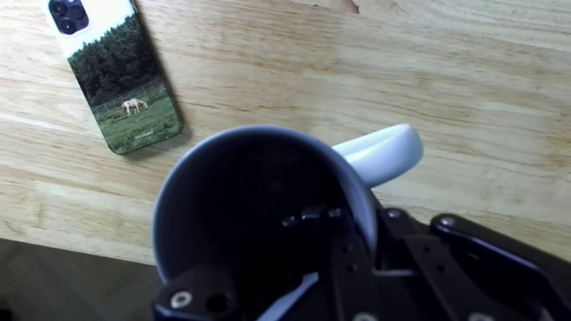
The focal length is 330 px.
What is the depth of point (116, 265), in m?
1.132
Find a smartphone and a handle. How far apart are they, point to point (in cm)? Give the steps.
Smartphone: at (121, 80), depth ≈ 29.2 cm
Handle: at (386, 156), depth ≈ 14.7 cm
Offset across the image ≈ 20.5 cm
Depth offset = 29.2 - 14.7 = 14.5 cm
Distance = √(offset across the image² + depth offset²) = √(20.5² + 14.5²) = 25.1 cm
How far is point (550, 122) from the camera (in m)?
0.296
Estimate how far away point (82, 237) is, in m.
0.339
